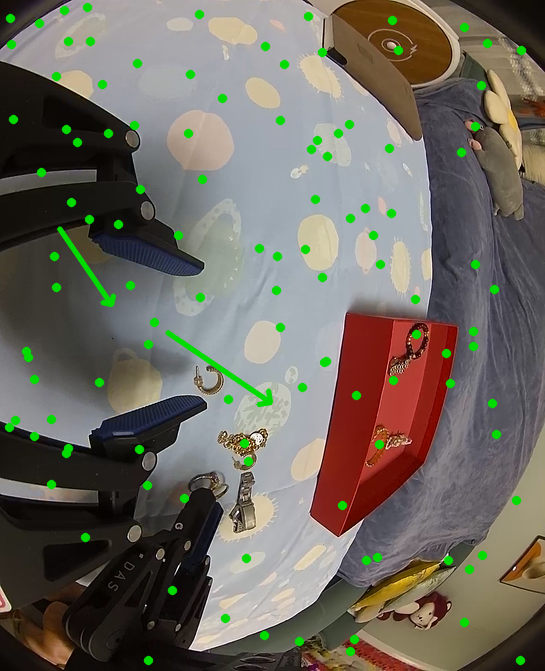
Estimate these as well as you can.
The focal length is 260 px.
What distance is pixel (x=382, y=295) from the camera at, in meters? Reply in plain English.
Estimated at 0.252 m.

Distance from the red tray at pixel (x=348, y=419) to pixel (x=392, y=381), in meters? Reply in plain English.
It comes to 0.121 m.

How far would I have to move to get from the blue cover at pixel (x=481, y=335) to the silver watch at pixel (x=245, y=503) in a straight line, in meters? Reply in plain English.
Just about 0.901 m.

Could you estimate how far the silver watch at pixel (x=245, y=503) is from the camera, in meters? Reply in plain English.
0.190 m, roughly.

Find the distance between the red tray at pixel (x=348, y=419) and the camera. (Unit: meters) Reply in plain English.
The red tray at pixel (x=348, y=419) sits about 0.218 m away.

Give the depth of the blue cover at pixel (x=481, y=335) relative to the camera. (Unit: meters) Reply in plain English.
The camera is 0.652 m from the blue cover at pixel (x=481, y=335).

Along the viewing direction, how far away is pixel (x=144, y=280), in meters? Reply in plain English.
Its depth is about 0.126 m.

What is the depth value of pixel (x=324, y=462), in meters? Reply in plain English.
Its depth is about 0.241 m.

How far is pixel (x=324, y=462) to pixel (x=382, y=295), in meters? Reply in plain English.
0.184 m or so.

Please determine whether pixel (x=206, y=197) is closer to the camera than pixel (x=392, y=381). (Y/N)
Y

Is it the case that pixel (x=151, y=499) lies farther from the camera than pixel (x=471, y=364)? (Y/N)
N

